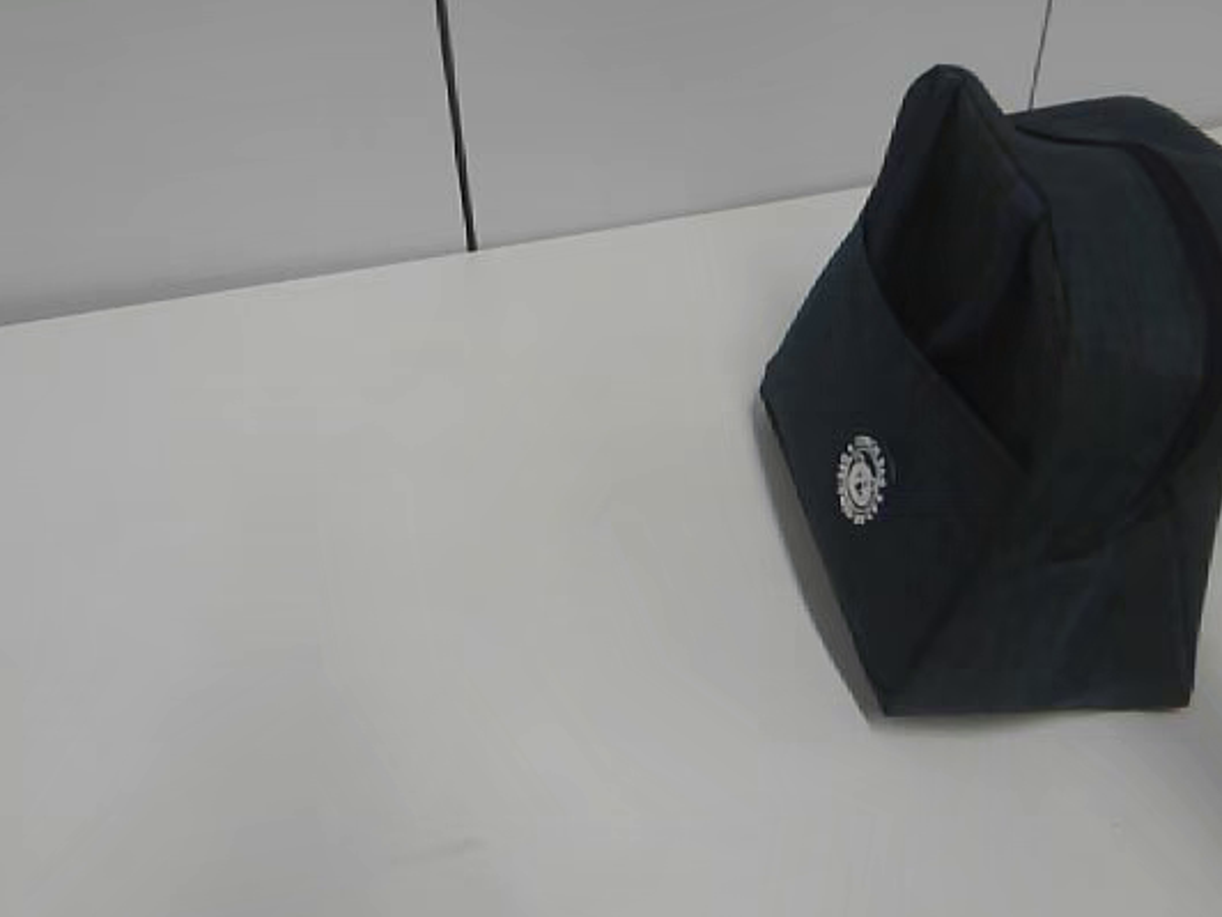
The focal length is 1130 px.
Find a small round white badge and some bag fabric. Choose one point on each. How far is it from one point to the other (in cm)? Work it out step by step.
Small round white badge: at (864, 463), depth ≈ 44.0 cm
Bag fabric: at (1066, 311), depth ≈ 35.0 cm
Gap across the image ≈ 6.4 cm
Depth gap = 44.0 - 35.0 = 9.0 cm
Distance = sqrt(gap across the image^2 + depth gap^2) = sqrt(6.4^2 + 9.0^2) = 11.0 cm
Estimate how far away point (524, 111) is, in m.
0.668
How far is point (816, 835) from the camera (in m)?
0.396
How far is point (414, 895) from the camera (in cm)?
38.4
